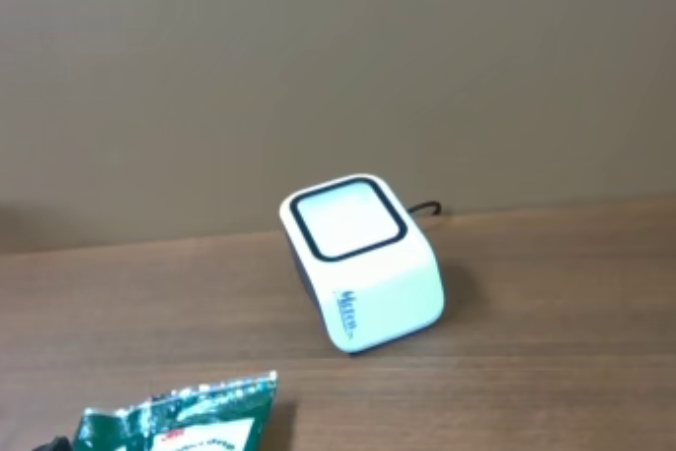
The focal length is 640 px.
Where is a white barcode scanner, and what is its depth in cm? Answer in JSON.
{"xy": [365, 260], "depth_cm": 44.4}
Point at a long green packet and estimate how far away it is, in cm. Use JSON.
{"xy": [168, 450], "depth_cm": 35.6}
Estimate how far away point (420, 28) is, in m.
0.56
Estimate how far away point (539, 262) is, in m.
0.52
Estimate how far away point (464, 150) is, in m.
0.61
